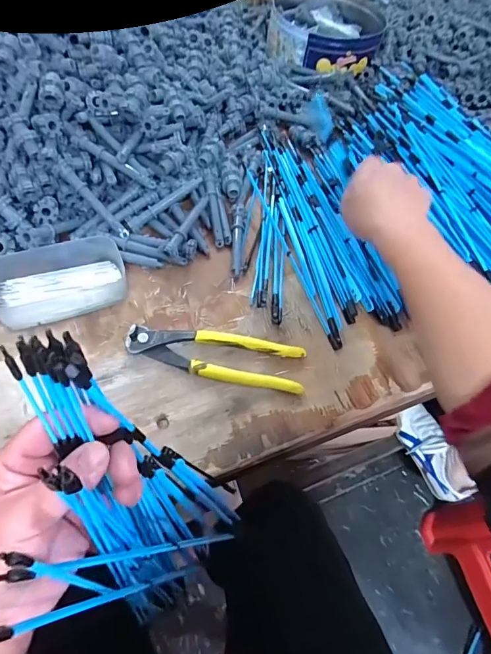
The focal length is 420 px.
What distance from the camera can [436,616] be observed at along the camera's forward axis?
0.983 meters

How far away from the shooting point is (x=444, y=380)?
0.313m

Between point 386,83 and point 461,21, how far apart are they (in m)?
0.420

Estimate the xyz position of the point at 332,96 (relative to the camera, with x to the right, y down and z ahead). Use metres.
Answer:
(0.134, -0.356, 0.647)

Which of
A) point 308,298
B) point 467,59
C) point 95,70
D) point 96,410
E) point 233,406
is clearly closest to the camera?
point 96,410

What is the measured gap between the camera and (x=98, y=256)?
0.443 meters

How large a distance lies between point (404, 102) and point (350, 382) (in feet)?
1.263

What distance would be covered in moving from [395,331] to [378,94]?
0.337m

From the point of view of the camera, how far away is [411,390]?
406 mm

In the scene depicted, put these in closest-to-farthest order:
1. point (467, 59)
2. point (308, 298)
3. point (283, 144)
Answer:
point (308, 298) < point (283, 144) < point (467, 59)

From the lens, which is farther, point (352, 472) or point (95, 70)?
point (352, 472)

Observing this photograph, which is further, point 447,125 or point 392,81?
point 392,81

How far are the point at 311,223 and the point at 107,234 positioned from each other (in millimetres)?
229

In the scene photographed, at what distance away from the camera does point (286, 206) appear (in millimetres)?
509

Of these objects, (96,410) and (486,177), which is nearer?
(96,410)

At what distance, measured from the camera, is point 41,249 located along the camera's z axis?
405 mm

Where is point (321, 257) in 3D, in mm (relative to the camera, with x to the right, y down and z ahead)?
(84, -77, 468)

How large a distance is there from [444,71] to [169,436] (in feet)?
2.604

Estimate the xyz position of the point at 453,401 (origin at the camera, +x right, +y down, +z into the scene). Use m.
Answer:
(0.149, 0.054, 0.303)

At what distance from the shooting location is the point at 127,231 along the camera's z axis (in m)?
0.458

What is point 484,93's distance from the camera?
26.37 inches

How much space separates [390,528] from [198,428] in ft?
3.102

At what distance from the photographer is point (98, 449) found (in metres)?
0.219
